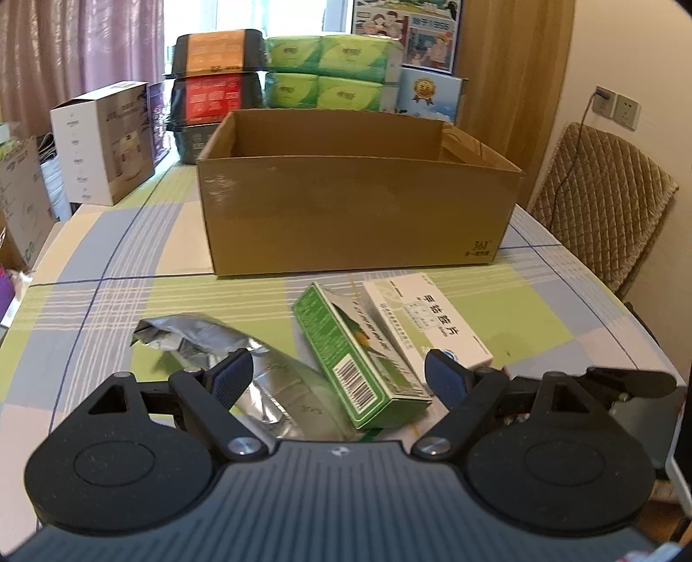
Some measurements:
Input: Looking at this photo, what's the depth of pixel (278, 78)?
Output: Around 55.0 centimeters
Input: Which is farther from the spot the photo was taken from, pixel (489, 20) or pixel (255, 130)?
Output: Pixel (489, 20)
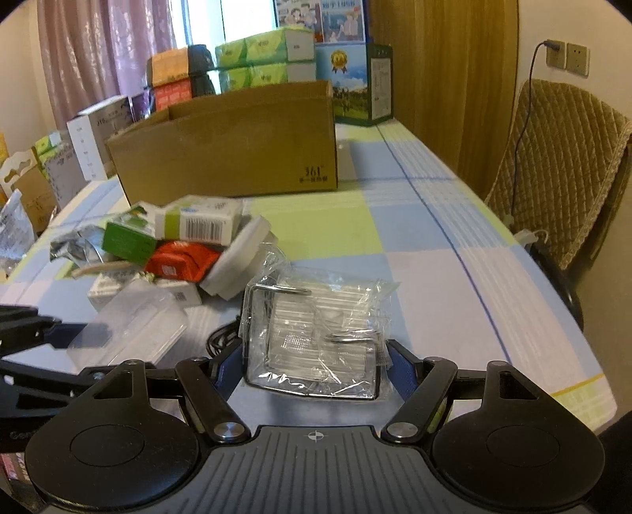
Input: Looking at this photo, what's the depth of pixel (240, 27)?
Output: Around 130.3 centimeters
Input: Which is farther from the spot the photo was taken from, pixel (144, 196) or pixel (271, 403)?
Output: Pixel (144, 196)
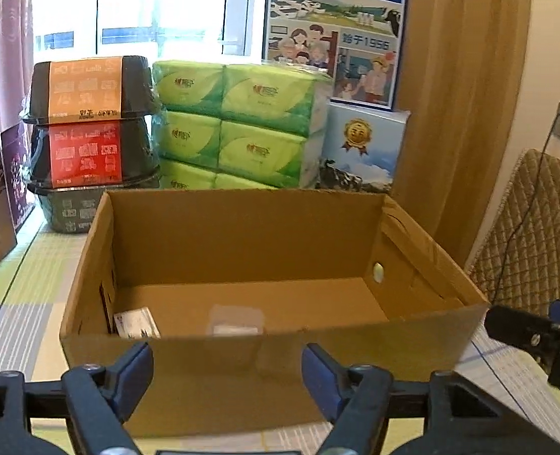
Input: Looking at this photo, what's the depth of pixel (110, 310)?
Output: Around 33.0 centimeters
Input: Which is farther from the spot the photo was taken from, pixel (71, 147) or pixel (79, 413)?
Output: Pixel (71, 147)
